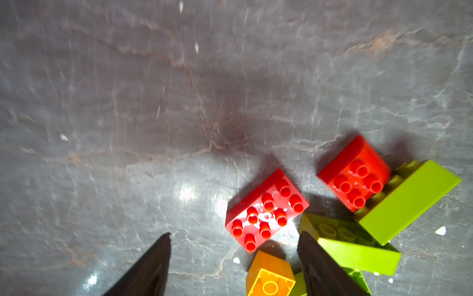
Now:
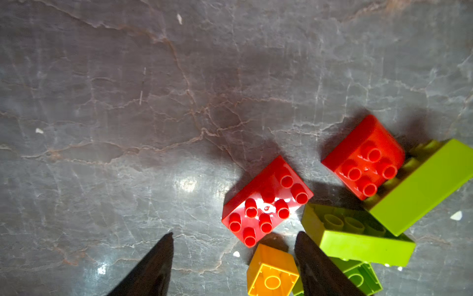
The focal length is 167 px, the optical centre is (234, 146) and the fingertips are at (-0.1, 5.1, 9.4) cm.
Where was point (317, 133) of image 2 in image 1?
[313, 149]
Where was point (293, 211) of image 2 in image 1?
[291, 220]
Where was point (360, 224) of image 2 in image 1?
[352, 234]
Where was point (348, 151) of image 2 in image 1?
[340, 167]
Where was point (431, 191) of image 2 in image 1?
[413, 205]
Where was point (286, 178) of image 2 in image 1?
[284, 188]
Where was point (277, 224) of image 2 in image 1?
[275, 231]
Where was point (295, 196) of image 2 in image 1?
[293, 205]
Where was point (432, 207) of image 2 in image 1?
[414, 219]
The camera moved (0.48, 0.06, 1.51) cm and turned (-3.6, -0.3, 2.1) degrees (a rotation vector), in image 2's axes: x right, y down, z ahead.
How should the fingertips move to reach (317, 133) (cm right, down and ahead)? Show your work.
In image 1: (313, 149)
Lens distortion: small
With the camera's turn undone = (313, 149) rotated by (3.6, 0.3, -2.1) degrees = (314, 136)
Parallax in x = 314 − 317 = -3 px, too small to triangulate
Depth ≈ 12.8 cm
Right of the camera = (x − centre x) × depth ÷ focal length = (317 − 234) × 12.8 ÷ 167 = 6.4 cm
Down from the camera = (y − centre y) × depth ÷ focal length = (133 − 146) × 12.8 ÷ 167 = -1.0 cm
Offset = (right, down, depth) − fingertips = (6.4, -1.0, 12.8) − (-0.1, 5.1, 9.4) = (6.5, -6.1, 3.4) cm
Between the fingers? no
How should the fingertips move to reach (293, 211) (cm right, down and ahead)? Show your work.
In image 1: (291, 220)
Lens distortion: small
With the camera's turn undone = (291, 220) rotated by (3.6, 0.3, -2.1) degrees = (293, 206)
Parallax in y = 206 − 211 = -5 px, too small to triangulate
Depth ≈ 12.0 cm
Right of the camera ≈ 4.3 cm
Down from the camera ≈ 4.4 cm
Offset = (right, down, depth) − fingertips = (4.3, 4.4, 12.0) − (-0.1, 5.1, 9.4) = (4.4, -0.7, 2.6) cm
Between the fingers? no
